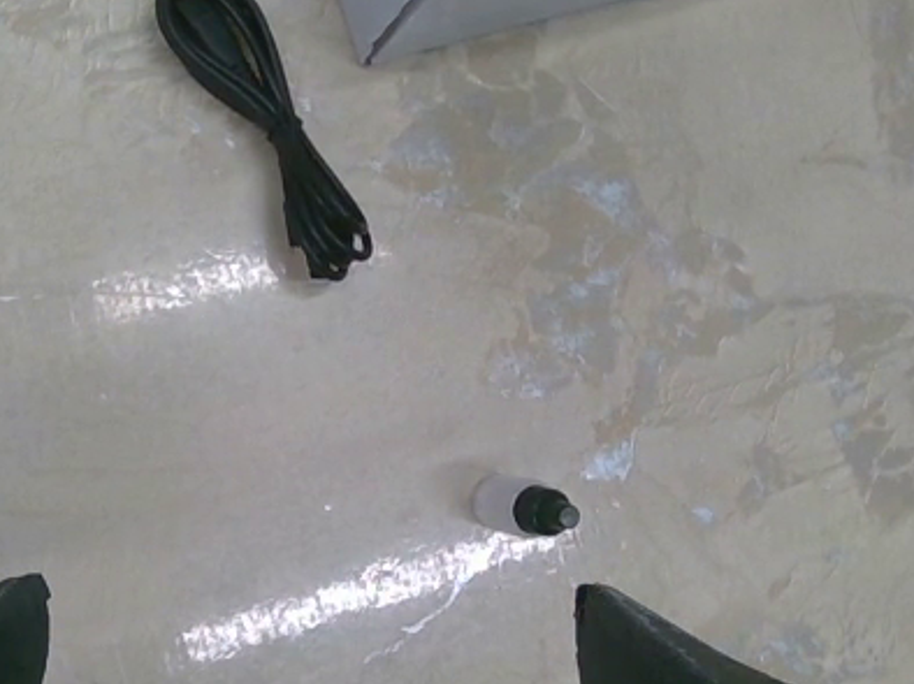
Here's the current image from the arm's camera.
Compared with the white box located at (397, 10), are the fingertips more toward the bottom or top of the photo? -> Bottom
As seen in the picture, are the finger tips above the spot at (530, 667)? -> Yes
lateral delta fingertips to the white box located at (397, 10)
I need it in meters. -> Right by 0.02 m
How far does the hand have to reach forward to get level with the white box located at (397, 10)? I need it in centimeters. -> 20 cm
